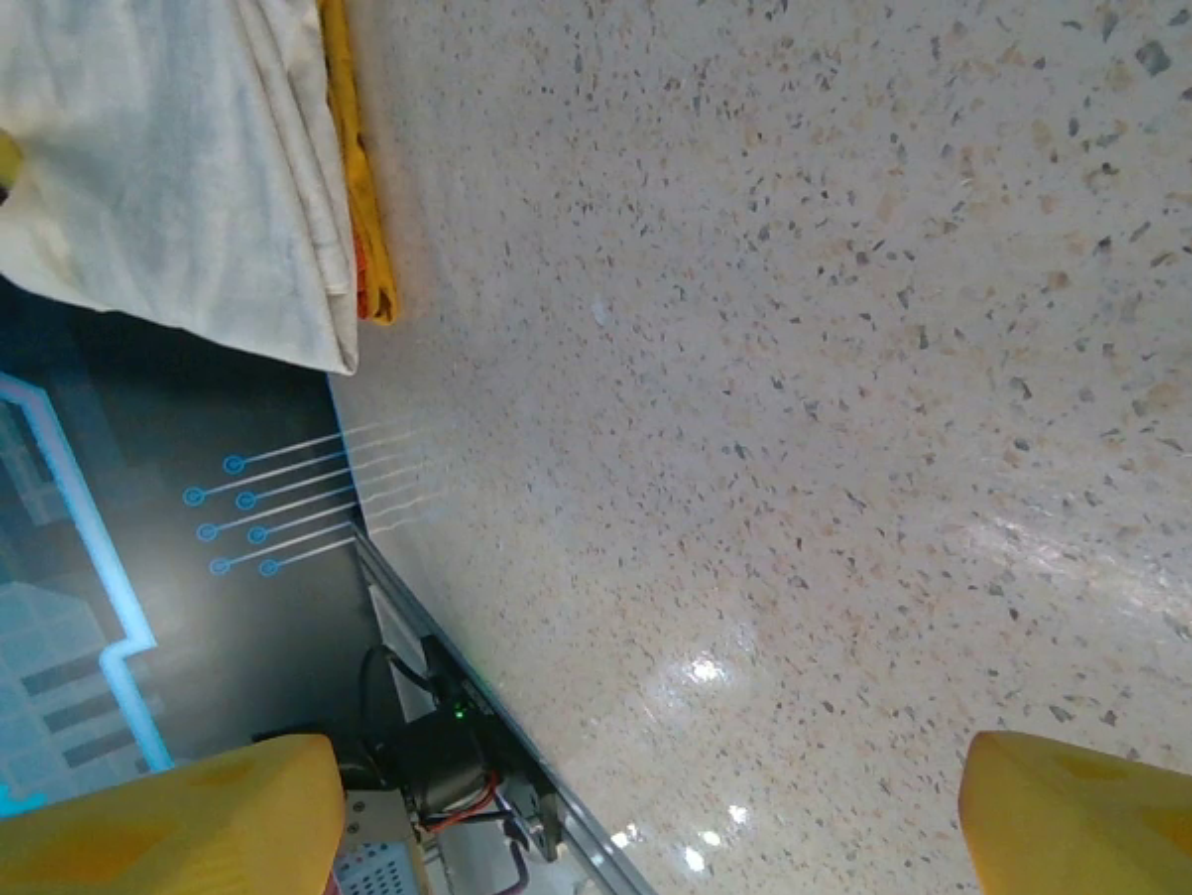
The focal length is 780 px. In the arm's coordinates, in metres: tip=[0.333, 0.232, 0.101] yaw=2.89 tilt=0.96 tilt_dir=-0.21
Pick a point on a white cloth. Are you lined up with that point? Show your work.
White cloth: pixel (179, 199)
Going straight down, the gripper lands at: (1064, 537)
Offset right in the picture: about -0.406 m
Offset up in the picture: about 0.022 m
Picture right, in the arm's axes = (cos(yaw), sin(yaw)) = (cos(2.89), sin(2.89)) = (-0.969, 0.249)
Picture up, in the arm's axes = (-sin(yaw), cos(yaw)) = (-0.249, -0.969)
Move = offset right * picture right + offset up * picture up = -0.406 * (-0.969, 0.249) + 0.022 * (-0.249, -0.969) = (0.388, -0.122) m
New position = tip + move = (0.333, 0.232) + (0.388, -0.122) = (0.721, 0.110) m
Distance to move = sqrt(0.388^2 + (-0.122)^2) = 0.407 m
Lined up (within 0.02 m)? 0.407 >= 0.02, so no
